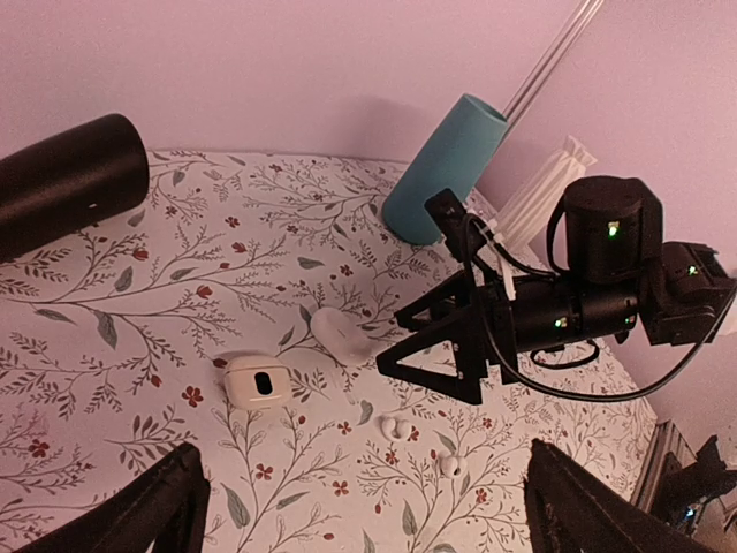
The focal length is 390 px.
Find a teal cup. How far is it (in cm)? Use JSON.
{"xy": [456, 154], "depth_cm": 46.8}
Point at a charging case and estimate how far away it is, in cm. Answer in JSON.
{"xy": [257, 379], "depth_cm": 28.5}
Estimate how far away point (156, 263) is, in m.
0.336
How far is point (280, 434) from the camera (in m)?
0.287
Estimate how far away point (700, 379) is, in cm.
55.9
